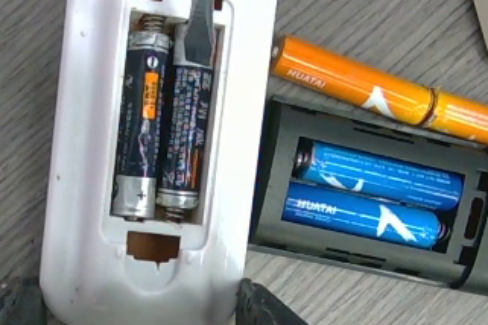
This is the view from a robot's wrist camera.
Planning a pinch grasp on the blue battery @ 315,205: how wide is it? 1.0 cm
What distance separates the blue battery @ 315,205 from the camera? 15.0 cm
